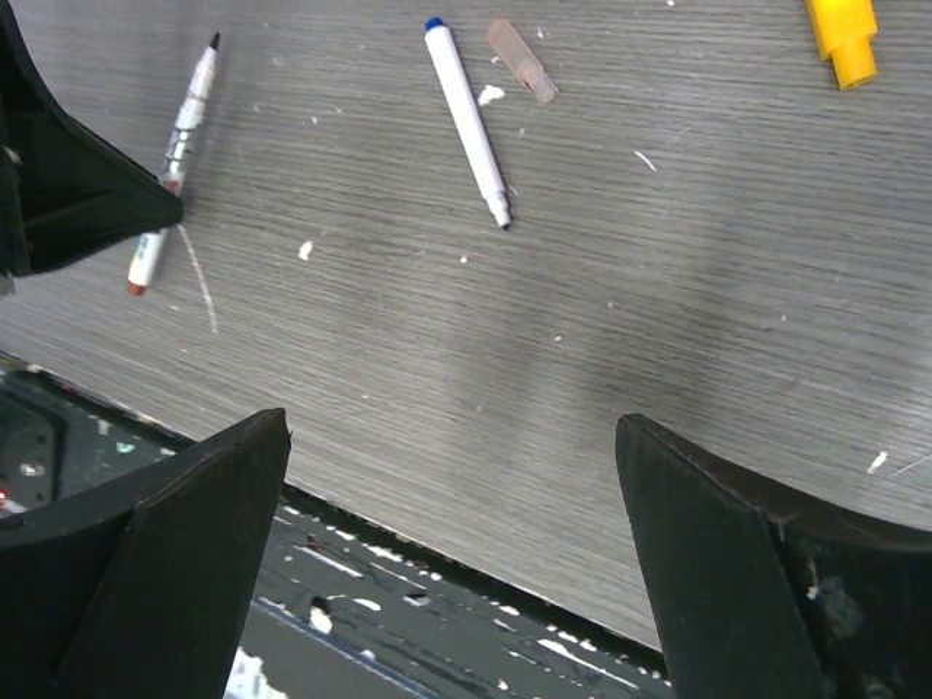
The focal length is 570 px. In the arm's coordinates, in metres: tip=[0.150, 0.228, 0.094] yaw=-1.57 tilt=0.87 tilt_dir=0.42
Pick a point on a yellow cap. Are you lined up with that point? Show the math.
Yellow cap: pixel (852, 58)
Where the gripper would land, going straight down: (546, 382)
Gap right in the picture ~ 0.094 m
Gap up in the picture ~ 0.102 m
Picture right, in the arm's axes = (cos(yaw), sin(yaw)) = (cos(-1.57), sin(-1.57)) = (0.001, -1.000)
Picture up, in the arm's axes = (-sin(yaw), cos(yaw)) = (1.000, 0.001)
Move = gap right * picture right + gap up * picture up = 0.094 * (0.001, -1.000) + 0.102 * (1.000, 0.001) = (0.102, -0.094) m
Goal = tip + move = (0.150, 0.228) + (0.102, -0.094) = (0.252, 0.134) m
Distance to move = sqrt(0.102**2 + (-0.094)**2) = 0.139 m
Lined up (within 0.02 m)? 0.139 >= 0.02, so no
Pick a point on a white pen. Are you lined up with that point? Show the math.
White pen: pixel (439, 37)
Where the gripper would land, going straight down: (546, 382)
Gap right in the picture ~ -0.039 m
Gap up in the picture ~ 0.131 m
Picture right, in the arm's axes = (cos(yaw), sin(yaw)) = (cos(-1.57), sin(-1.57)) = (0.001, -1.000)
Picture up, in the arm's axes = (-sin(yaw), cos(yaw)) = (1.000, 0.001)
Move = gap right * picture right + gap up * picture up = -0.039 * (0.001, -1.000) + 0.131 * (1.000, 0.001) = (0.131, 0.039) m
Goal = tip + move = (0.150, 0.228) + (0.131, 0.039) = (0.281, 0.267) m
Distance to move = sqrt(0.131**2 + 0.039**2) = 0.137 m
Lined up (within 0.02 m)? 0.137 >= 0.02, so no
